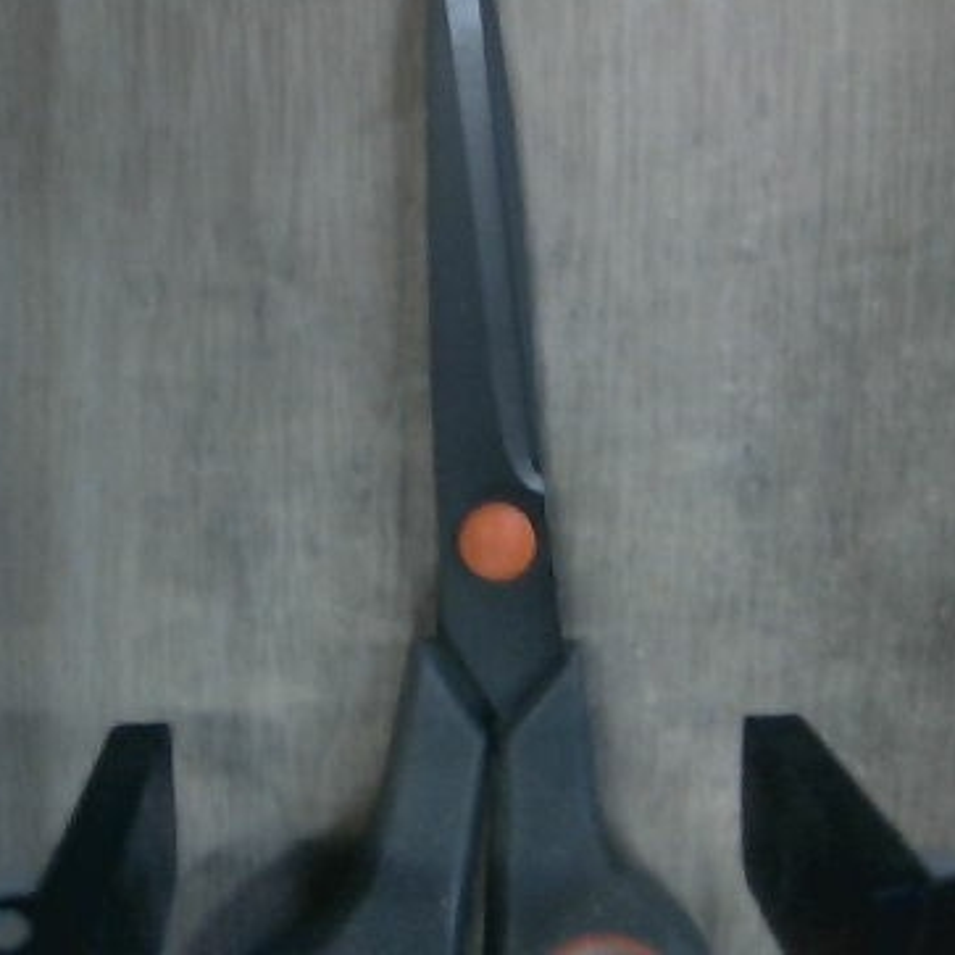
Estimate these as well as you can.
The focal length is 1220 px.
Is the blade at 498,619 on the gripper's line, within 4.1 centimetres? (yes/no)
Yes.
